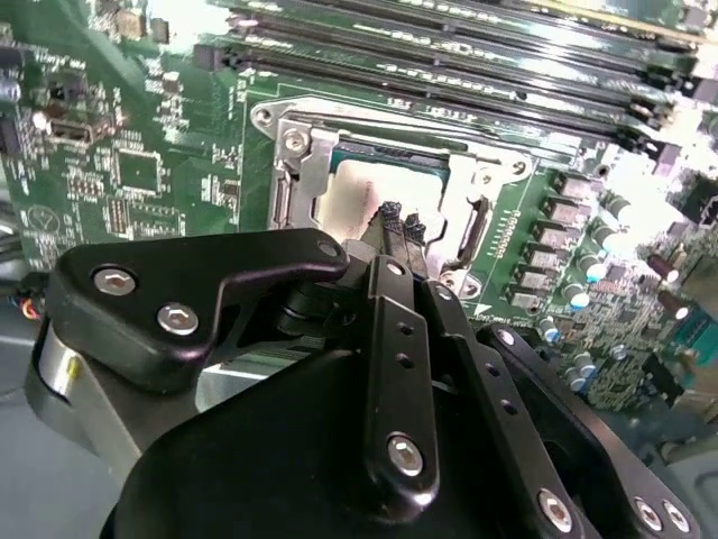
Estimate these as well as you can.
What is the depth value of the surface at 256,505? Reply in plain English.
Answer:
Roughly 5.5 cm.
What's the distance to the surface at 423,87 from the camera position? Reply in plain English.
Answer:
It's about 14.8 cm away.
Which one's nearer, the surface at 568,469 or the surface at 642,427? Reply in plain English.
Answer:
Closer: the surface at 568,469
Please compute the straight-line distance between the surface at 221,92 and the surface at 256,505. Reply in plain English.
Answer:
That's roughly 13.6 cm.
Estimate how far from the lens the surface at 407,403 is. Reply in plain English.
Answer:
7.2 cm from the camera.
